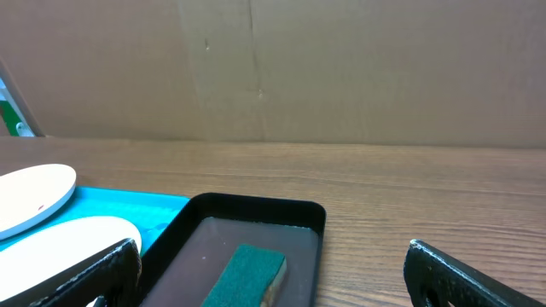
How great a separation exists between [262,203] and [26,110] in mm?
868

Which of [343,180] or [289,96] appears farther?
[289,96]

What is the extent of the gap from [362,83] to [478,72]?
199mm

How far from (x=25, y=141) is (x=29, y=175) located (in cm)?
38.3

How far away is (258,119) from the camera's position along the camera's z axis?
25.00 inches

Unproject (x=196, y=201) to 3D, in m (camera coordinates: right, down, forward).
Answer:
(-0.104, 0.069, 0.389)

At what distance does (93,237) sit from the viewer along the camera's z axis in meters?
0.379

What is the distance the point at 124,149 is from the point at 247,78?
354mm

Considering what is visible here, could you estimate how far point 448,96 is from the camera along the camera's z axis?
52.2 centimetres

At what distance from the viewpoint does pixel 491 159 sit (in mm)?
506

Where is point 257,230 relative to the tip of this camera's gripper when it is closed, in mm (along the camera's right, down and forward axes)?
(-18, 72, 282)

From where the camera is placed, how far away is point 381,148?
1.902 ft

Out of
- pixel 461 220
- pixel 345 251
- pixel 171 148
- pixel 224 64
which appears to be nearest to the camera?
pixel 345 251

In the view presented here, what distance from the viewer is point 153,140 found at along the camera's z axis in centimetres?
72.4

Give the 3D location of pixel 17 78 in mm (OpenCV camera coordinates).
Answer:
(-708, -208, 768)

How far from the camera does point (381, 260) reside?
0.319m

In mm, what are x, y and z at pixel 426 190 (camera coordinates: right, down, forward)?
(248, 61, 436)

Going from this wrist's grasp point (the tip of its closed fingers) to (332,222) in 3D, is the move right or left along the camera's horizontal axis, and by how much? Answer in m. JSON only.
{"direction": "right", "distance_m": 0.086}

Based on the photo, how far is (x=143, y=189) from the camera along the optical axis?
1.647ft

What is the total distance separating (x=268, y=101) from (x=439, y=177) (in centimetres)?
36.0

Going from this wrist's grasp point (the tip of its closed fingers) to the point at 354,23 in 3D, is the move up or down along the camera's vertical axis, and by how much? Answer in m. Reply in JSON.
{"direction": "up", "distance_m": 0.269}

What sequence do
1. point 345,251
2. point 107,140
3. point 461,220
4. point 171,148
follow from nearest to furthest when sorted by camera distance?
point 345,251, point 461,220, point 171,148, point 107,140

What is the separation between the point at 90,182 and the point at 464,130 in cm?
74.3

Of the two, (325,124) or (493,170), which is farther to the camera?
(325,124)

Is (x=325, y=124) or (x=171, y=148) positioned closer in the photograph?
(x=325, y=124)

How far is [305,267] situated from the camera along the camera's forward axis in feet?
1.036

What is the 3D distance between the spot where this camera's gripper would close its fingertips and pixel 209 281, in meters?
0.248
